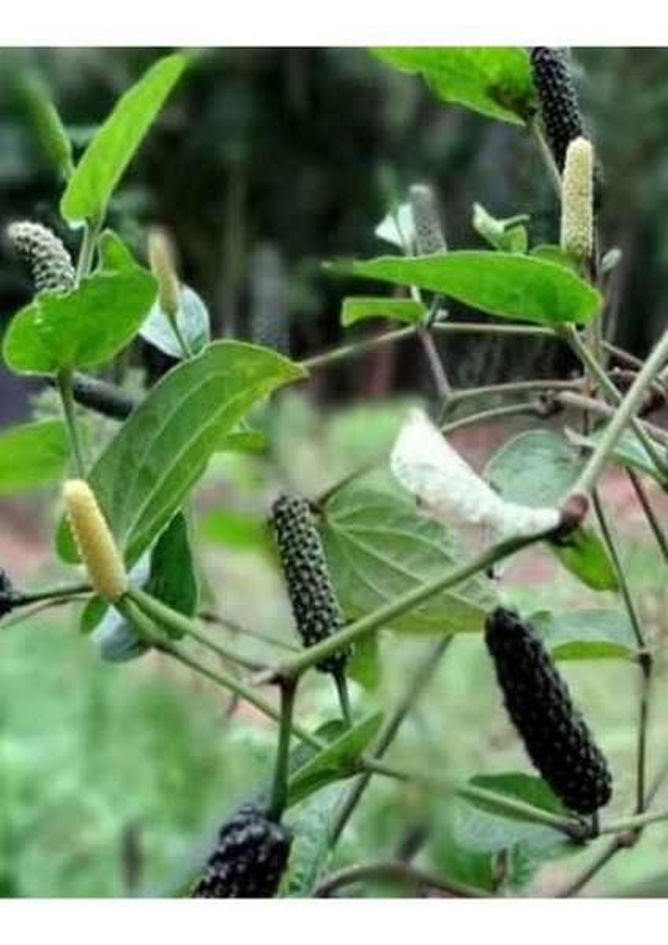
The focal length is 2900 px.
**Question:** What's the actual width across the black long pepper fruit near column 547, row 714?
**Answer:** around 11 mm

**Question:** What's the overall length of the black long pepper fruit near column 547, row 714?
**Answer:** around 39 mm

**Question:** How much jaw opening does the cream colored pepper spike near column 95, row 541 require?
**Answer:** around 6 mm

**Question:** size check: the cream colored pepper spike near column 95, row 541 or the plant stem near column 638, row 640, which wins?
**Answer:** the plant stem

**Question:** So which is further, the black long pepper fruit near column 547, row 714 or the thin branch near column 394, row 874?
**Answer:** the thin branch

